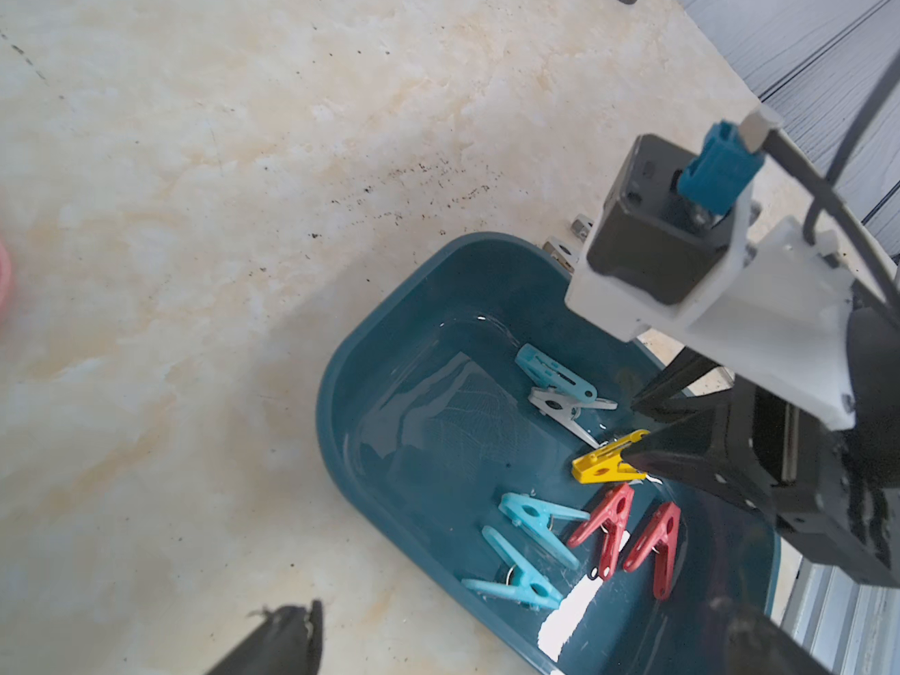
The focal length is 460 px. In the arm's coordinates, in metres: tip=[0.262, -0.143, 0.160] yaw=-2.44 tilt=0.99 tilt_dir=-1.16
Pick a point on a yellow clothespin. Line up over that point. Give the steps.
Yellow clothespin: pixel (603, 466)
Going straight down, the gripper lands at: (373, 604)
Error right in the picture ≈ 0.126 m
Error up in the picture ≈ 0.069 m
Picture right, in the arm's axes = (cos(yaw), sin(yaw)) = (cos(-2.44), sin(-2.44)) = (-0.764, -0.645)
Picture up, in the arm's axes = (-sin(yaw), cos(yaw)) = (0.645, -0.764)
Move = error right * picture right + error up * picture up = 0.126 * (-0.764, -0.645) + 0.069 * (0.645, -0.764) = (-0.052, -0.134) m
Goal = tip + move = (0.262, -0.143) + (-0.052, -0.134) = (0.210, -0.277) m
Length of the move = sqrt((-0.052)^2 + (-0.134)^2) = 0.144 m
Lined up before the move (within 0.02 m)? 0.144 >= 0.02, so no
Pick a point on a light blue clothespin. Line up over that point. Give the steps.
Light blue clothespin: pixel (530, 588)
Going straight down, the gripper lands at: (373, 604)
Error right in the picture ≈ 0.078 m
Error up in the picture ≈ 0.007 m
Picture right, in the arm's axes = (cos(yaw), sin(yaw)) = (cos(-2.44), sin(-2.44)) = (-0.764, -0.645)
Picture up, in the arm's axes = (-sin(yaw), cos(yaw)) = (0.645, -0.764)
Move = error right * picture right + error up * picture up = 0.078 * (-0.764, -0.645) + 0.007 * (0.645, -0.764) = (-0.055, -0.056) m
Goal = tip + move = (0.262, -0.143) + (-0.055, -0.056) = (0.207, -0.199) m
Length of the move = sqrt((-0.055)^2 + (-0.056)^2) = 0.078 m
Lined up before the move (within 0.02 m)? 0.078 >= 0.02, so no
